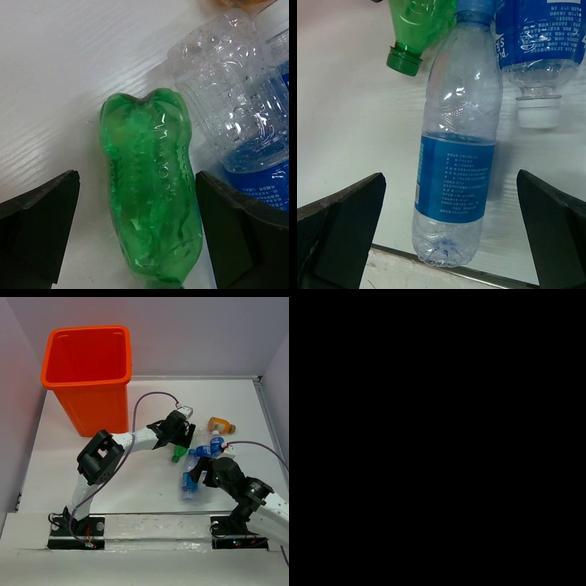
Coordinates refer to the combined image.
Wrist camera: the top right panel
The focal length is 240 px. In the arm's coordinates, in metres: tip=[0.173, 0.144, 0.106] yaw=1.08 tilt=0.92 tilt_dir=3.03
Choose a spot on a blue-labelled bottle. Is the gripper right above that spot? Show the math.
Blue-labelled bottle: pixel (458, 156)
Spot straight below the gripper: (473, 169)
Error right in the image ≈ -0.010 m
Error up in the image ≈ 0.010 m
Image right, in the arm's axes = (cos(yaw), sin(yaw)) = (cos(1.08), sin(1.08)) = (0.471, 0.882)
Image up, in the arm's axes = (-sin(yaw), cos(yaw)) = (-0.882, 0.471)
Move = error right * image right + error up * image up = -0.010 * (0.471, 0.882) + 0.010 * (-0.882, 0.471) = (-0.014, -0.004) m
Goal = tip + move = (0.173, 0.144) + (-0.014, -0.004) = (0.159, 0.140) m
Distance to move = sqrt((-0.014)^2 + (-0.004)^2) = 0.015 m
Lined up (within 0.02 m)? 0.015 < 0.02, so yes
